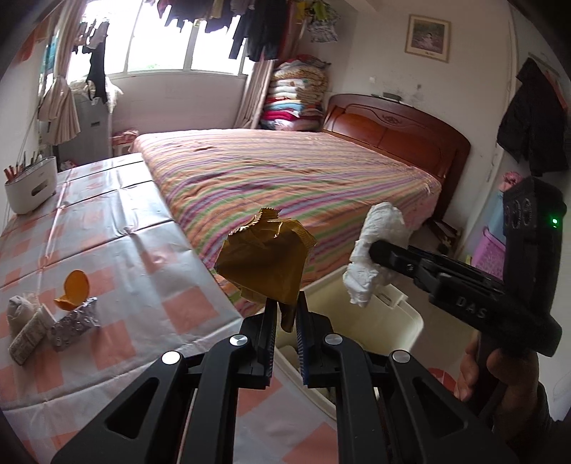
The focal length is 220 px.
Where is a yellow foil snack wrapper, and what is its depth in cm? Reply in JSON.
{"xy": [262, 256], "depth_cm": 10.8}
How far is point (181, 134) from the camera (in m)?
1.092
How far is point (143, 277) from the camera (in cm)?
25.8
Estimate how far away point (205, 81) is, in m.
2.014
